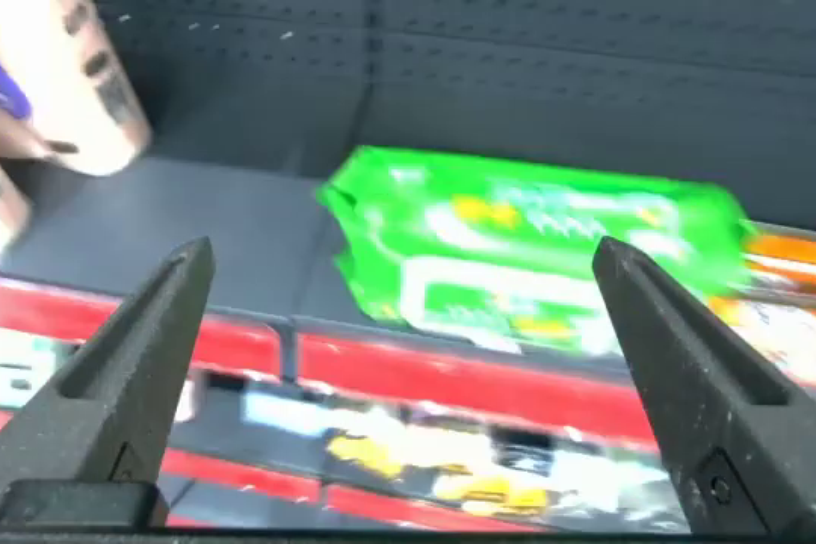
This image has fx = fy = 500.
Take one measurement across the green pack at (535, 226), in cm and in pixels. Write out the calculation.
True size ≈ 11.2 cm
Edges: (522, 343), (543, 163)
Size in pixels = √((543 - 522)² + (343 - 163)²) = 181 px
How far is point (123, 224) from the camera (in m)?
0.394
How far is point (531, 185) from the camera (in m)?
0.276
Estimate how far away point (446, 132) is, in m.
0.463
